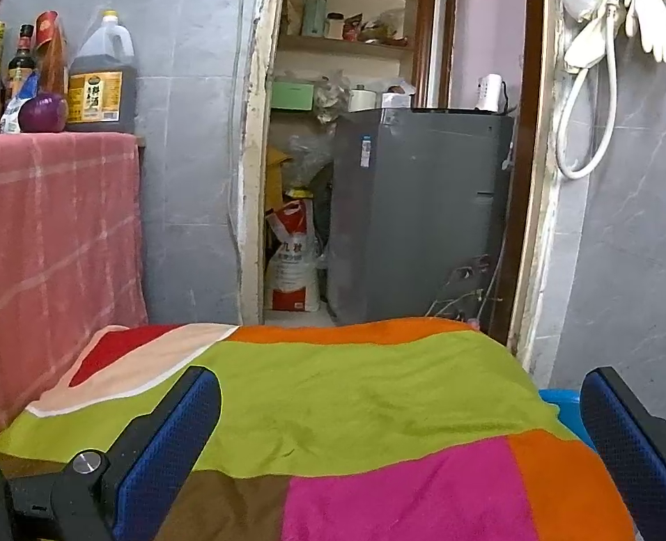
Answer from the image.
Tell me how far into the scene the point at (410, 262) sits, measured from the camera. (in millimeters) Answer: Approx. 1346 mm.
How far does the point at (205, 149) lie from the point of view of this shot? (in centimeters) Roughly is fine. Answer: Approx. 80 cm.
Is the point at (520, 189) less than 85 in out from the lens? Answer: Yes.
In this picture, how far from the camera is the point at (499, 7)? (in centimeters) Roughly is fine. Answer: Approx. 135 cm.
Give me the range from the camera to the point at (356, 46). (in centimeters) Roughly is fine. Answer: Approx. 196 cm.
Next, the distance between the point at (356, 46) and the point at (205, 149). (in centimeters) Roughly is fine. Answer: Approx. 151 cm.
